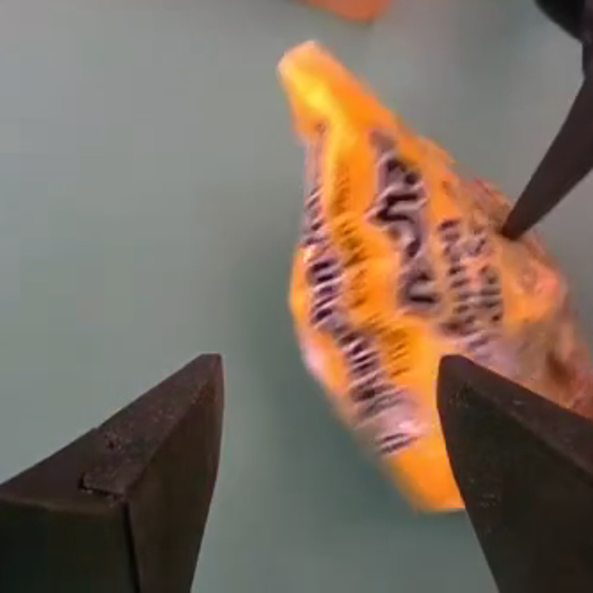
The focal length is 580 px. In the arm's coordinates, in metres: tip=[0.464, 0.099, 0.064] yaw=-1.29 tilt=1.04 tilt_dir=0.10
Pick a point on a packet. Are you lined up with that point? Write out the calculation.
Packet: pixel (407, 292)
Where the gripper would land if lowered straight down: (255, 478)
Error right in the picture ≈ 0.025 m
Error up in the picture ≈ 0.033 m
Picture right, in the arm's axes = (cos(yaw), sin(yaw)) = (cos(-1.29), sin(-1.29)) = (0.277, -0.961)
Picture up, in the arm's axes = (-sin(yaw), cos(yaw)) = (0.961, 0.277)
Move = error right × picture right + error up × picture up = 0.025 × (0.277, -0.961) + 0.033 × (0.961, 0.277) = (0.039, -0.015) m
Target = tip + move = (0.464, 0.099) + (0.039, -0.015) = (0.503, 0.084) m
Length of the move = √(0.039² + (-0.015)²) = 0.042 m
Lined up (within 0.02 m)? 0.042 ≥ 0.02, so no
